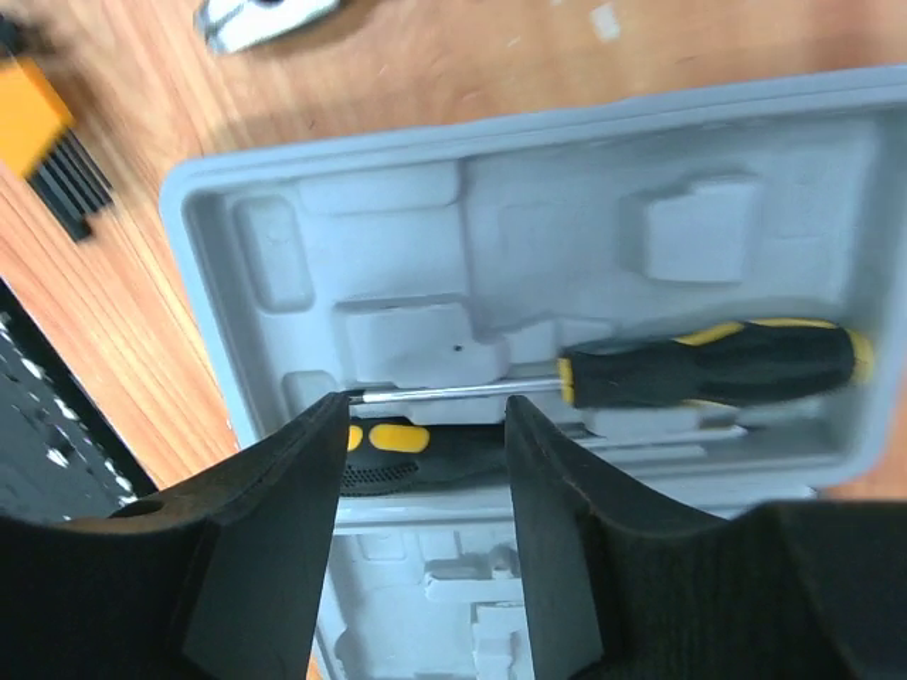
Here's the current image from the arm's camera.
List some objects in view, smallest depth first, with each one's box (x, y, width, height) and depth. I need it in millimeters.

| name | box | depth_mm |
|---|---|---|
| yellow and black tool | [347, 319, 526, 89] | 152 |
| yellow and black tool | [0, 14, 112, 227] | 155 |
| gray plastic tool case | [160, 67, 747, 613] | 166 |
| silver metal object | [350, 377, 213, 28] | 173 |
| yellow and black tool | [340, 418, 165, 78] | 177 |
| black perforated object | [342, 460, 76, 37] | 179 |

